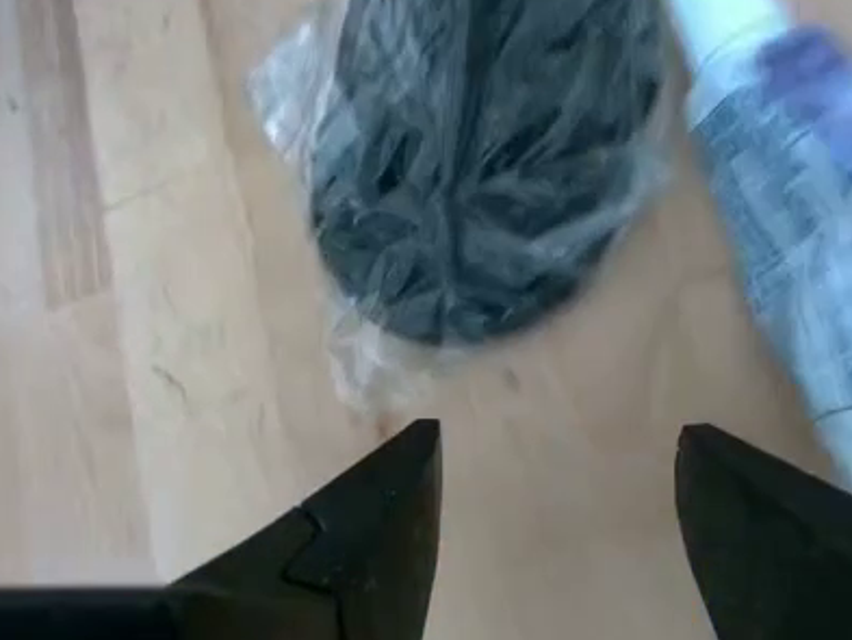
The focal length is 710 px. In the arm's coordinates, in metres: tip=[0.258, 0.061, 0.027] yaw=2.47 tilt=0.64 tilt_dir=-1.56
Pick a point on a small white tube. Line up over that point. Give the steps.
Small white tube: at (831, 280)
Where the gripper would land: (610, 440)
Offset right in the picture ≈ 0.041 m
Offset up in the picture ≈ 0.026 m
Picture right, in the arm's axes = (cos(yaw), sin(yaw)) = (cos(2.47), sin(2.47)) = (-0.783, 0.622)
Picture up, in the arm's axes = (-sin(yaw), cos(yaw)) = (-0.622, -0.783)
Move = offset right × picture right + offset up × picture up = 0.041 × (-0.783, 0.622) + 0.026 × (-0.622, -0.783) = (-0.048, 0.005) m
New position = tip + move = (0.258, 0.061) + (-0.048, 0.005) = (0.210, 0.066) m
Length of the move = √((-0.048)² + 0.005²) = 0.048 m
Lined up before the move (within 0.02 m)? 0.048 ≥ 0.02, so no
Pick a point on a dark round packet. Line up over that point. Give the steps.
Dark round packet: at (473, 139)
Where the gripper would land: (610, 440)
Offset right in the picture ≈ -0.024 m
Offset up in the picture ≈ 0.060 m
Picture right, in the arm's axes = (cos(yaw), sin(yaw)) = (cos(2.47), sin(2.47)) = (-0.783, 0.622)
Picture up, in the arm's axes = (-sin(yaw), cos(yaw)) = (-0.622, -0.783)
Move = offset right × picture right + offset up × picture up = -0.024 × (-0.783, 0.622) + 0.060 × (-0.622, -0.783) = (-0.019, -0.062) m
New position = tip + move = (0.258, 0.061) + (-0.019, -0.062) = (0.239, -0.001) m
Length of the move = √((-0.019)² + (-0.062)²) = 0.065 m
Lined up before the move (within 0.02 m)? 0.065 ≥ 0.02, so no
